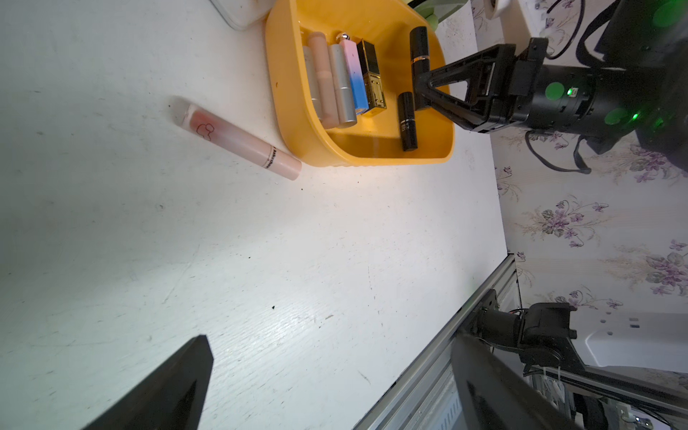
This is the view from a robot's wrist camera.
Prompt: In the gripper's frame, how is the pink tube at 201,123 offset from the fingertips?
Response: 9.6 cm to the left, 6.4 cm up and 11.3 cm forward.

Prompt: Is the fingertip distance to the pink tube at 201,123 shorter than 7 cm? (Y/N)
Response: N.

